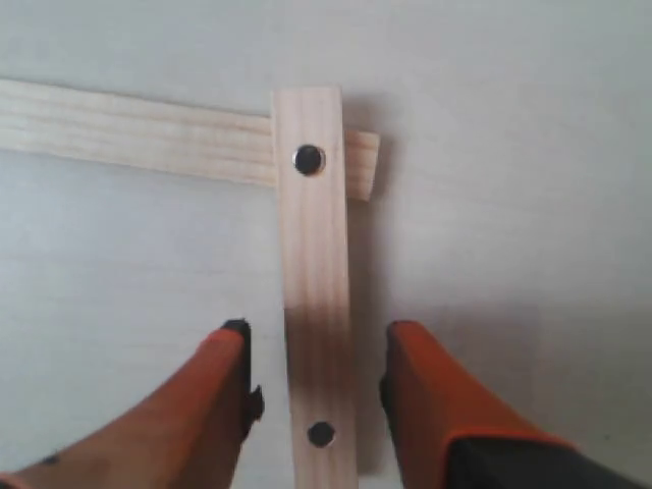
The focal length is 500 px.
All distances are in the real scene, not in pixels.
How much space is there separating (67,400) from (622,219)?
0.16 meters

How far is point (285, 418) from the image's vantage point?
5.69 inches

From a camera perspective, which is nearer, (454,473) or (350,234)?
(454,473)

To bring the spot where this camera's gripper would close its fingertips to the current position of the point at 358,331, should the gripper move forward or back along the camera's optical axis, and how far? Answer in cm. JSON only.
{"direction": "forward", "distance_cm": 2.3}

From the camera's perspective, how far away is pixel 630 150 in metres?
0.14

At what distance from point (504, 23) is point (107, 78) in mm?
107

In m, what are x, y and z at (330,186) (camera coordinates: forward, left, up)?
(0.119, -0.001, 0.009)

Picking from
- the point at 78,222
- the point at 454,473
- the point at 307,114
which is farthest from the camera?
the point at 78,222

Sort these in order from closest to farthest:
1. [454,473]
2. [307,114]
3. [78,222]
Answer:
[454,473], [307,114], [78,222]

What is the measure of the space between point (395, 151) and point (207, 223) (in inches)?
2.19

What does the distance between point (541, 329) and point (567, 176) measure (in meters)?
0.04

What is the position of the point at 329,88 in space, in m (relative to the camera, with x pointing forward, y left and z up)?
(0.116, -0.001, 0.031)

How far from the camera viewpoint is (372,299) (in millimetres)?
142

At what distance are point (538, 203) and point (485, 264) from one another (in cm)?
2.2

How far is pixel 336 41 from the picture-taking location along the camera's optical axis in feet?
0.44

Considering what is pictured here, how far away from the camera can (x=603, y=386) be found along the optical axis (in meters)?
0.15

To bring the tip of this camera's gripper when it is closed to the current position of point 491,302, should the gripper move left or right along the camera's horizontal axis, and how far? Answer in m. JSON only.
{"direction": "right", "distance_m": 0.048}

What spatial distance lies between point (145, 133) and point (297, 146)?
0.136 feet

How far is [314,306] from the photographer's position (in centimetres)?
11.9

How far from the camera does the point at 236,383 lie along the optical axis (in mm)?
99

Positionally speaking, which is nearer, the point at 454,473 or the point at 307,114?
the point at 454,473

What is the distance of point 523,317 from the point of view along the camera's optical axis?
14.3 cm

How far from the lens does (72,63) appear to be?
134 millimetres

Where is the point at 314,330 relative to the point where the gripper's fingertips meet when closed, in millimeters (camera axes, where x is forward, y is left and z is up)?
(-2, 2, 7)

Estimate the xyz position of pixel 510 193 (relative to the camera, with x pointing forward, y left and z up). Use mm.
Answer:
(140, -52, 8)

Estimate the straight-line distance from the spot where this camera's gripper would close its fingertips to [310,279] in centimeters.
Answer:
1.9
